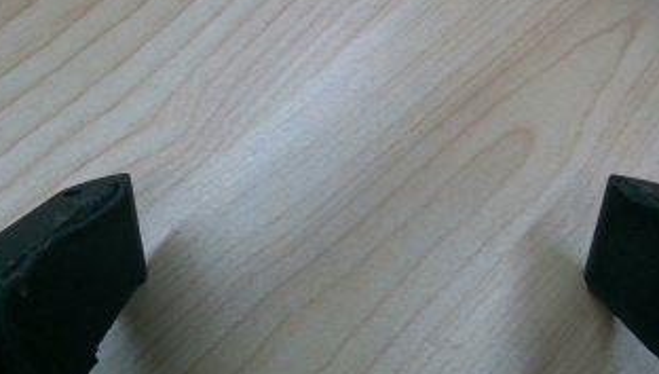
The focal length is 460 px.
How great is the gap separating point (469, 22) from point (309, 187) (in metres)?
0.066

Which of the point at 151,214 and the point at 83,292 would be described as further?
the point at 151,214

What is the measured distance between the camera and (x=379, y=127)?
0.115 meters

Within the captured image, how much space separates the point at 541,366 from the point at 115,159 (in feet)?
0.349

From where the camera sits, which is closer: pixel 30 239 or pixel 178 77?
pixel 30 239

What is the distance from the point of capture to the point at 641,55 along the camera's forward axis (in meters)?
0.125

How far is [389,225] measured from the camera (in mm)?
105

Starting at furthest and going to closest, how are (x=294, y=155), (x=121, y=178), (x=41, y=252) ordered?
(x=294, y=155) > (x=121, y=178) > (x=41, y=252)

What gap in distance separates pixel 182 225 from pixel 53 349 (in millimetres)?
46

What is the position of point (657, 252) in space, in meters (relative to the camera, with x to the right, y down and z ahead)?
(0.052, 0.010, 0.072)

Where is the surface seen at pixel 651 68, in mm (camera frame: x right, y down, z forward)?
(87, -32, 123)

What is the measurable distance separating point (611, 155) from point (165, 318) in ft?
0.367

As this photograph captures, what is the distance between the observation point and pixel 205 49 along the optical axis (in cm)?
12.3

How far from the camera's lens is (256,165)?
0.111 meters

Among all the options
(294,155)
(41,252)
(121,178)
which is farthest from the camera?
(294,155)

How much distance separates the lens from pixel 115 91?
118 mm

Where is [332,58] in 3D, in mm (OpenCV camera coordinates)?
(1, -34, 123)

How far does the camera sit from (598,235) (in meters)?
0.084

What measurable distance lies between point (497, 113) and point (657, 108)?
42 mm

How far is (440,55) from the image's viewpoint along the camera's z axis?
12.4cm

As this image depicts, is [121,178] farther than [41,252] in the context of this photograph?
Yes

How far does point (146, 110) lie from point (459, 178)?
79 millimetres

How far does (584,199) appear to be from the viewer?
0.108 meters
